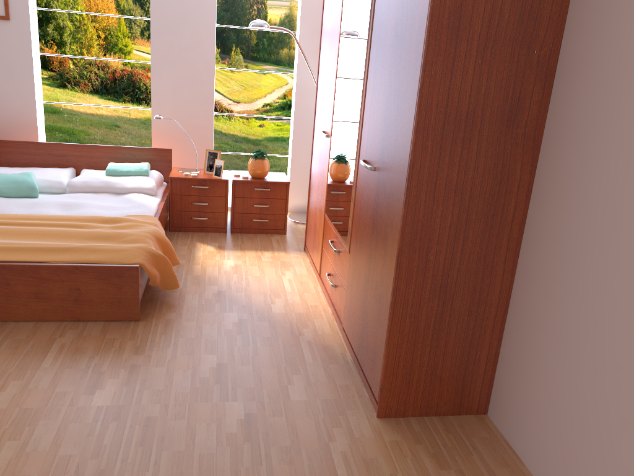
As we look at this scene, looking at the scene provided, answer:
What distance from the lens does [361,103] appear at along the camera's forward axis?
2517mm

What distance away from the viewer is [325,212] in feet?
10.7

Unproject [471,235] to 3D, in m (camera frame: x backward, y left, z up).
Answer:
(-1.97, -0.55, 0.01)

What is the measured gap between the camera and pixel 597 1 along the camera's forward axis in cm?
164

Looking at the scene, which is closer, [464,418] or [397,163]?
[397,163]

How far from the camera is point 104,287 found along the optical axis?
8.80 feet

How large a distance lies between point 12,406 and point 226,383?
2.62 ft

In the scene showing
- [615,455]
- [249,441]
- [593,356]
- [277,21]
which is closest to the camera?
[615,455]

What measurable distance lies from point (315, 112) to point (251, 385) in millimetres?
2066

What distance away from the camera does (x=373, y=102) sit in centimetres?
234

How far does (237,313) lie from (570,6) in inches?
81.1

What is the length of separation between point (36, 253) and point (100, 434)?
1.15 meters

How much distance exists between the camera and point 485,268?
202 cm

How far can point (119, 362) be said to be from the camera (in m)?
2.39

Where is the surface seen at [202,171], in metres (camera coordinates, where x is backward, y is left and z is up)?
(-4.33, 0.90, 0.52)

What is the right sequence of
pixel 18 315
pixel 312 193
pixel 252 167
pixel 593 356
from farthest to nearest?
pixel 252 167
pixel 312 193
pixel 18 315
pixel 593 356

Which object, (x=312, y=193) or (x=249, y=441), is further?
(x=312, y=193)

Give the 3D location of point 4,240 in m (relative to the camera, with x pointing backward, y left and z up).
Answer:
(-2.81, 1.60, -0.01)

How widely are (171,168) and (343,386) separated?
2785 mm

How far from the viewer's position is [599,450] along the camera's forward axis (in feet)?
5.21

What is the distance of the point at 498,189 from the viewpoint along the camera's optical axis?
1.93m

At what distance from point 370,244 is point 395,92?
64 cm

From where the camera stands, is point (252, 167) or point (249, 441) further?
point (252, 167)
